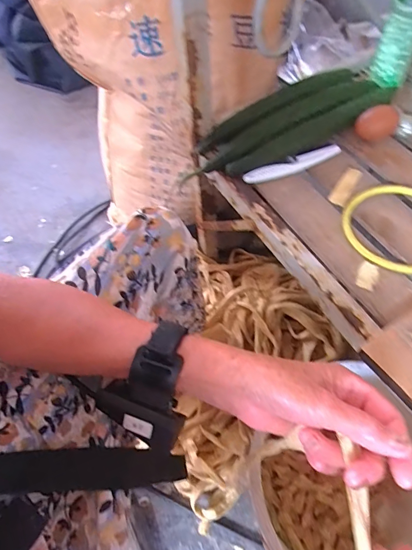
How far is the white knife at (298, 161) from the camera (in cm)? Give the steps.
Edge pixels: (243, 180), (341, 150)
Physical span across the view ≈ 13.9 cm
Apparent span = √((341 − 243)² + (180 − 150)²) = 102 px
Focal length ≈ 370 px
Distance = focal length × physical span / apparent span = 370 × 13.9 / 102 = 50.4 cm
